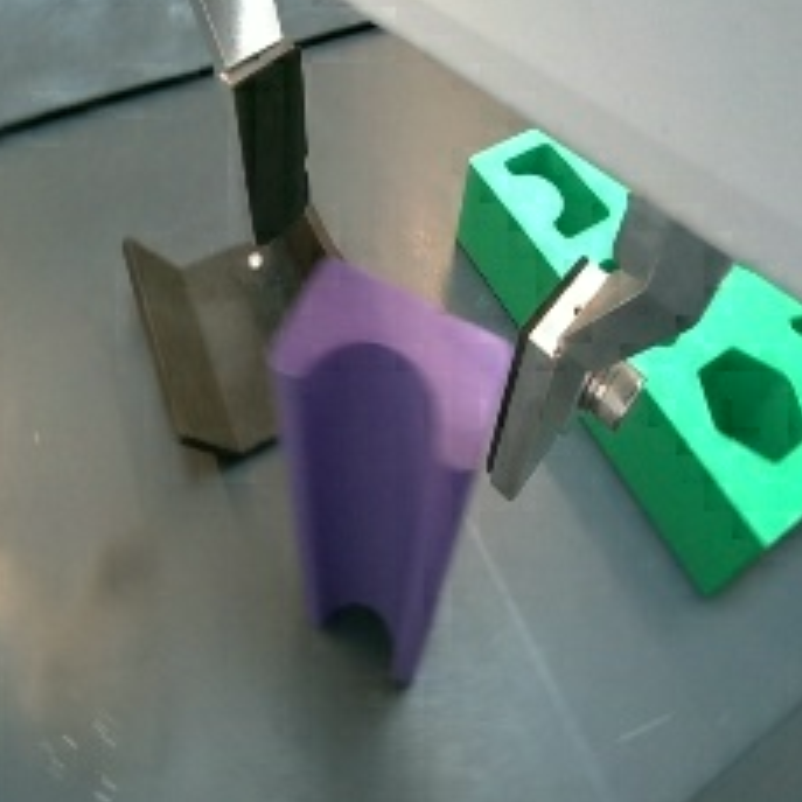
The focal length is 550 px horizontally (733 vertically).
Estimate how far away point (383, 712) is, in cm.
25.1
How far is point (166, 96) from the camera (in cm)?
45.1
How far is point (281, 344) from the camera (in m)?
0.15
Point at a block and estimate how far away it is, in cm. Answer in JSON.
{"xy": [386, 404], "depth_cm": 16.2}
